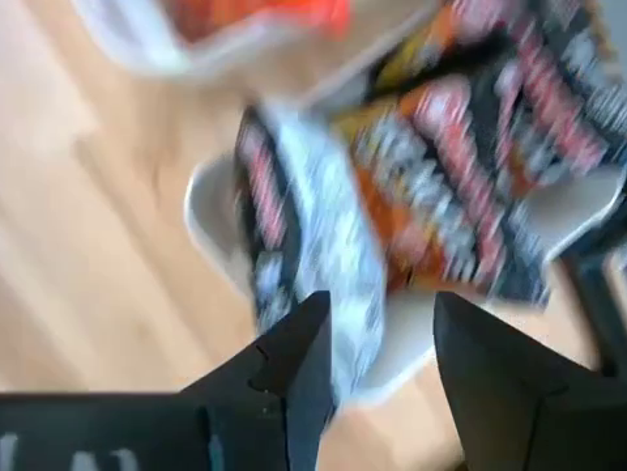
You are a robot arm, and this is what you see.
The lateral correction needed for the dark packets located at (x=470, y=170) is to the right.
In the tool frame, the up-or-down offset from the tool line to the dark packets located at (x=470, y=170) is 16 millimetres up.
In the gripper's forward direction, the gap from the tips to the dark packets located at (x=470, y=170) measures 100 millimetres.
